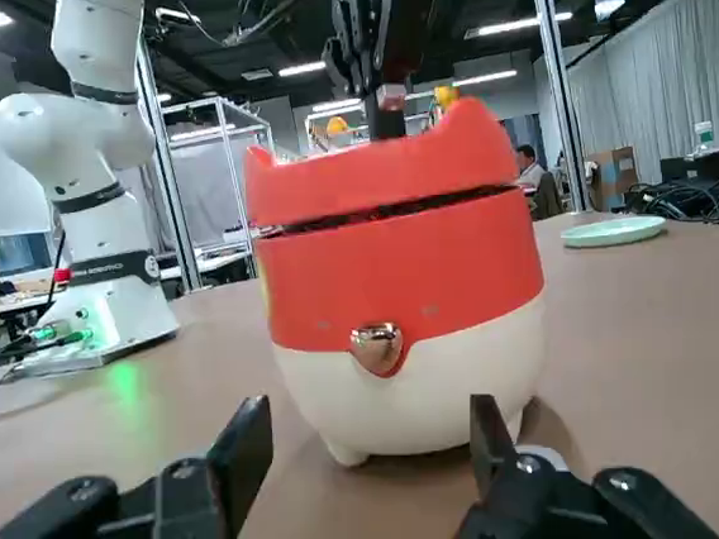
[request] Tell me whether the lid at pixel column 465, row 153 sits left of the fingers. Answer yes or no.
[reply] no
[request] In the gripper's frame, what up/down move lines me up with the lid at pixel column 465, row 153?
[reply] up: 8.5 cm
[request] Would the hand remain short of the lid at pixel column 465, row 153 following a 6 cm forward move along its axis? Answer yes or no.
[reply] yes
